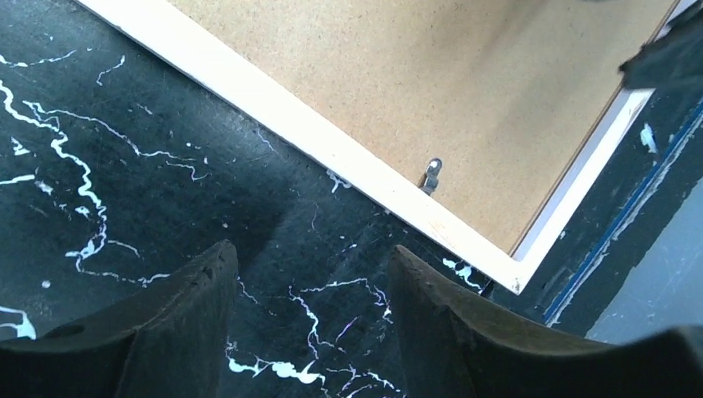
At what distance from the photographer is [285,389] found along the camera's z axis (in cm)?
22.3

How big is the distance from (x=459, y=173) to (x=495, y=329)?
14.8 cm

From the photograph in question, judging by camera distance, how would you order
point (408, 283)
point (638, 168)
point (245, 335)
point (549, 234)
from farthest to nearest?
point (638, 168) → point (549, 234) → point (245, 335) → point (408, 283)

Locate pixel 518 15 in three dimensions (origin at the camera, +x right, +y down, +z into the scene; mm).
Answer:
(78, -86, 208)

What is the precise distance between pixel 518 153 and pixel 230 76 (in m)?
0.159

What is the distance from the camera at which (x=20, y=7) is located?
0.412 feet

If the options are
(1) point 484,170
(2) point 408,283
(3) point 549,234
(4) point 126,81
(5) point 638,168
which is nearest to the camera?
(2) point 408,283

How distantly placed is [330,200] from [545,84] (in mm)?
128

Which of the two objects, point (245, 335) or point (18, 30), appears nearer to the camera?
point (18, 30)

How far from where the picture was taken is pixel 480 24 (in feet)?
0.651

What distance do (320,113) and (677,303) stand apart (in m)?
0.407

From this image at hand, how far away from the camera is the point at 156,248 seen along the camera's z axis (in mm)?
168

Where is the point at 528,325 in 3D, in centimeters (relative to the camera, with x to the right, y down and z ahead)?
(3.3, 2.4, 8.3)

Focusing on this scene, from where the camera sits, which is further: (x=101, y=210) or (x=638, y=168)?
(x=638, y=168)

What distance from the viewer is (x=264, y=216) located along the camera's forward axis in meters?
0.187

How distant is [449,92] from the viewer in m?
0.202

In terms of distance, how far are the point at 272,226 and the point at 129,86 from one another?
81 mm

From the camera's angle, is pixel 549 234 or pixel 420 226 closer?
pixel 420 226

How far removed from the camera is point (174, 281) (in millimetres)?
102

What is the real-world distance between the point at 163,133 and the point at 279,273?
82 mm

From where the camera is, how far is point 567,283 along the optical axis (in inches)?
12.40

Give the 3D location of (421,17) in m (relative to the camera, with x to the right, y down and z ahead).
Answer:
(0.029, -0.076, 0.183)

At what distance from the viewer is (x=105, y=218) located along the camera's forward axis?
0.156 m
